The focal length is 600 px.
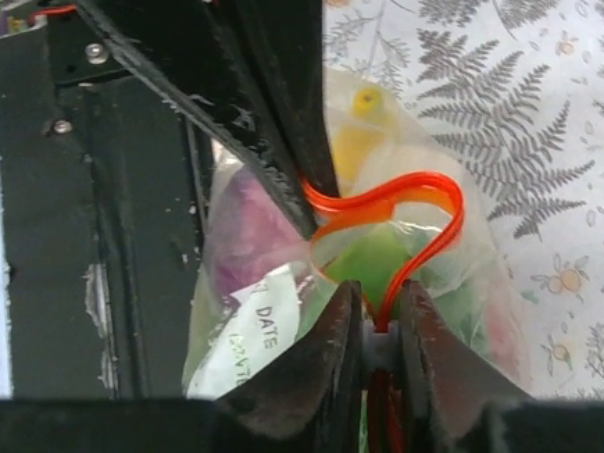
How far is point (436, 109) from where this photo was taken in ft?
1.246

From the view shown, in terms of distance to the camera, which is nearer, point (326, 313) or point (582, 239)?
point (326, 313)

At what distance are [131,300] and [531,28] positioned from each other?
31.0 centimetres

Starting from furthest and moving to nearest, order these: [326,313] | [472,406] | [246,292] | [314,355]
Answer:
1. [246,292]
2. [326,313]
3. [314,355]
4. [472,406]

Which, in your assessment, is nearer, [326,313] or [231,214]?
[326,313]

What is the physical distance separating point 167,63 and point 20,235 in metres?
0.319

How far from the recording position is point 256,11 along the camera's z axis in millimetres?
118

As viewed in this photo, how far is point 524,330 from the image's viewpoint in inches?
13.14

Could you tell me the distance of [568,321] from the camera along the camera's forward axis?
0.331 metres

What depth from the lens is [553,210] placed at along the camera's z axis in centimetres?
34.9

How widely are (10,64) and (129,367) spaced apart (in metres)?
0.226

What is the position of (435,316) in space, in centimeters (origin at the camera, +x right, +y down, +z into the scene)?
(2.5, 1.7, 11.1)

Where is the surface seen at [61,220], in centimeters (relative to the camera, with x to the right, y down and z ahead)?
(-14.7, -0.4, 39.6)

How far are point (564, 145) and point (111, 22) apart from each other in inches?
12.61

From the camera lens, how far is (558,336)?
329 mm

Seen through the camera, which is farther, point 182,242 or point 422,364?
point 182,242

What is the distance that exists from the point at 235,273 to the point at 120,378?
0.194 m

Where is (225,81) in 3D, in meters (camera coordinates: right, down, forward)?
(-0.015, -0.030, 0.126)

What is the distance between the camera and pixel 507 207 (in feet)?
1.163

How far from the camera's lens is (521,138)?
14.35 inches

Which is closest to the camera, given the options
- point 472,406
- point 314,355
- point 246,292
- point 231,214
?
point 472,406

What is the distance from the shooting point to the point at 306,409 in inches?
2.88

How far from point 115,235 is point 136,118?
7.9 centimetres
